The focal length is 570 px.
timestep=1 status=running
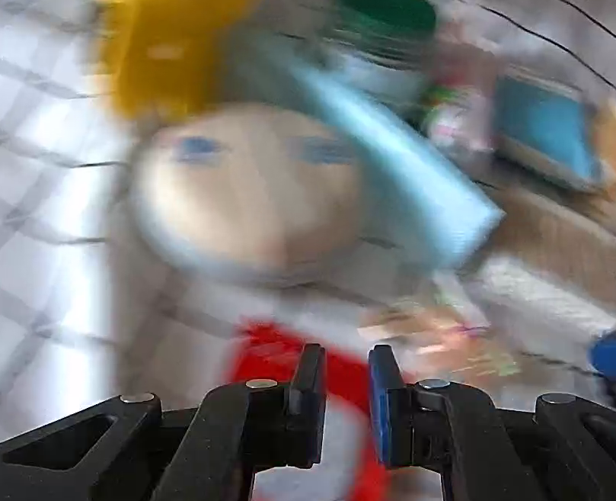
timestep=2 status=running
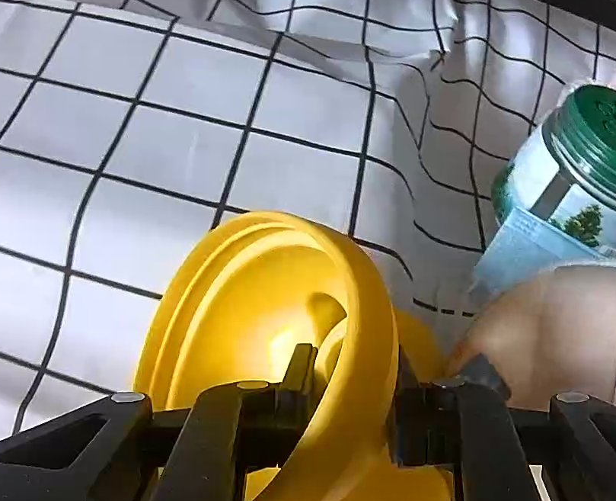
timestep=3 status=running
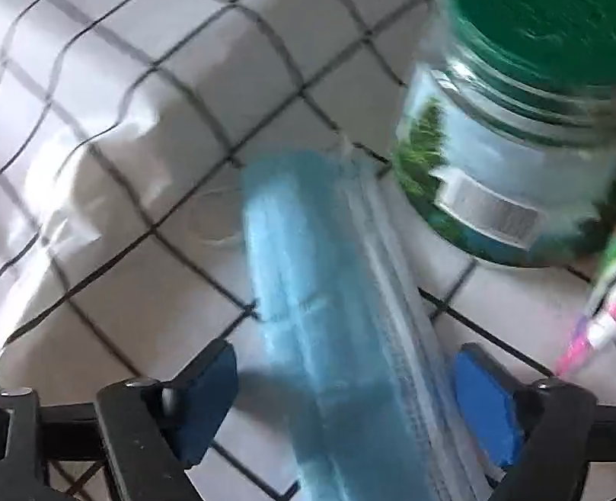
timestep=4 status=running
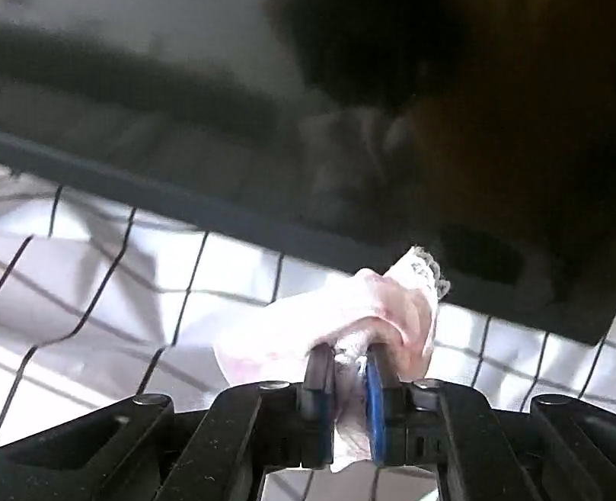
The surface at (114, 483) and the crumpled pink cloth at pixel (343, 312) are 2.8 inches apart.
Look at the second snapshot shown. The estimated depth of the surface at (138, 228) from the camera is 7.4 inches.
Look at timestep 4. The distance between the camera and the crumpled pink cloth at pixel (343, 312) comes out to 5.1 inches.
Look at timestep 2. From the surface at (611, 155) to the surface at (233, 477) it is 7.6 inches.
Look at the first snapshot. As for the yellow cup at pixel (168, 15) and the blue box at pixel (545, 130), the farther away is the blue box.
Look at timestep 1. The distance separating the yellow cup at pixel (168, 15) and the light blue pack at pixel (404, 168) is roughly 5.2 inches.
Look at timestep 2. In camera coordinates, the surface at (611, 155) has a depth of 8.0 inches.
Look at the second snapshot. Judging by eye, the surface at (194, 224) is 7.6 inches from the camera.
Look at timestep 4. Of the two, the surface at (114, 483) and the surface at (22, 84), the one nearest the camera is the surface at (114, 483).
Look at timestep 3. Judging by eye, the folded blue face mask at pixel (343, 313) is 6.5 inches from the camera.
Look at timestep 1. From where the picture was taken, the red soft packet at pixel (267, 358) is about 8.7 inches away.
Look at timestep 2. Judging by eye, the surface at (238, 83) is 8.9 inches from the camera.
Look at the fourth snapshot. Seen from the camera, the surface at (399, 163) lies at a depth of 9.3 inches.
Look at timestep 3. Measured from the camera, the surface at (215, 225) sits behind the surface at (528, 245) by 1.5 inches.
